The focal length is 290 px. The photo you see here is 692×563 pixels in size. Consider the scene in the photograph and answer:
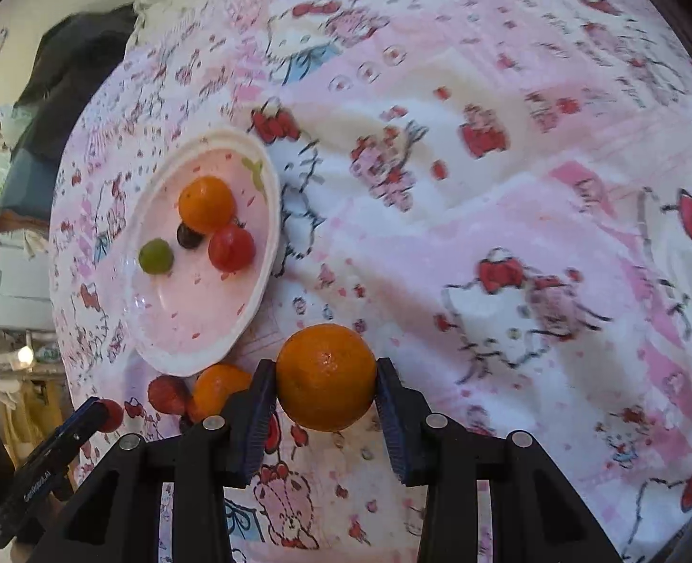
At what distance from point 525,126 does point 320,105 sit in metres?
0.128

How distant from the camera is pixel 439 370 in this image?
126 mm

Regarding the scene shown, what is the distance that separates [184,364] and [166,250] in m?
0.106

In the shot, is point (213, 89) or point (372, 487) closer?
point (372, 487)

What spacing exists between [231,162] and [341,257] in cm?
13.5

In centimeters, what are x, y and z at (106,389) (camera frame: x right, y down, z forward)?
(-26.3, 11.9, 22.8)

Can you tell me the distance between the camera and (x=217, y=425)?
7.1 centimetres

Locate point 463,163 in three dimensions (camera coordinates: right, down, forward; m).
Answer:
(0.063, -0.063, 0.138)

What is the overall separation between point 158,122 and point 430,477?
0.418 metres

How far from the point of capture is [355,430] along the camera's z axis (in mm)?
139

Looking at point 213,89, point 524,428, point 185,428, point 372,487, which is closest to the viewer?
point 524,428

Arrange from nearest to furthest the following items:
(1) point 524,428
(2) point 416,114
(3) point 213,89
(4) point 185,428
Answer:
(1) point 524,428
(2) point 416,114
(4) point 185,428
(3) point 213,89

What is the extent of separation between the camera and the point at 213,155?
0.701 feet

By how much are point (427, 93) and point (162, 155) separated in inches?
10.50

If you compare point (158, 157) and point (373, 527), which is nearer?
point (373, 527)

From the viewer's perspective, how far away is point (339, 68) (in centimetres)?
16.9

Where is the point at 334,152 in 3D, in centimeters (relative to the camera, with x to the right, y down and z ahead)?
(-0.6, -8.1, 17.2)

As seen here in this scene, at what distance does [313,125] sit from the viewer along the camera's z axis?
0.565 ft

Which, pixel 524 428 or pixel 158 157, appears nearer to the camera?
pixel 524 428

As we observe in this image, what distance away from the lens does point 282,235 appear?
17.8 centimetres

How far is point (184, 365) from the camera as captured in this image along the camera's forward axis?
17.9cm

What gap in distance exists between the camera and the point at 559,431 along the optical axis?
9.3 centimetres
